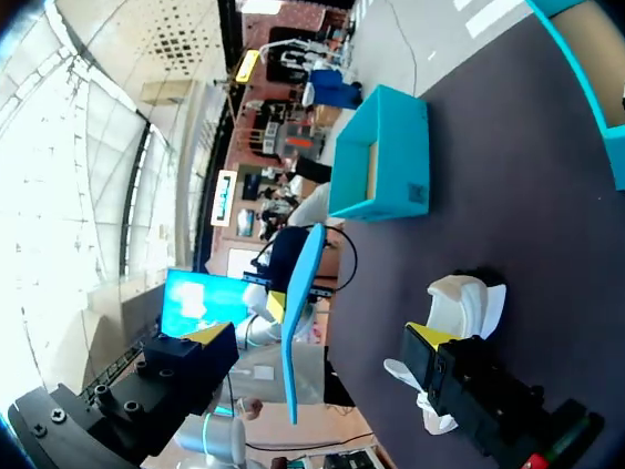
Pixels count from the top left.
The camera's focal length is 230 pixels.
<question>What distance is pixel (477, 193) from the camera at? Round it.</question>
<answer>I'd say 0.3 meters.</answer>
<question>What distance is pixel (146, 241) from the camera at? Round it.</question>
<answer>I'd say 5.2 meters.</answer>
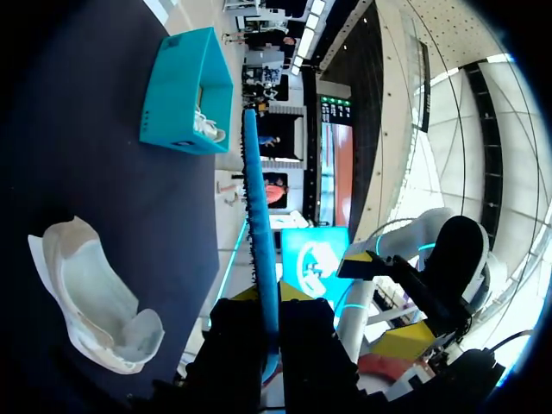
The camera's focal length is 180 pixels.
<question>What distance is pixel (140, 182) from the camera at? Round it.</question>
<answer>I'd say 0.3 meters.</answer>
<question>What distance is pixel (305, 62) from the camera at? Round it.</question>
<answer>I'd say 5.8 meters.</answer>
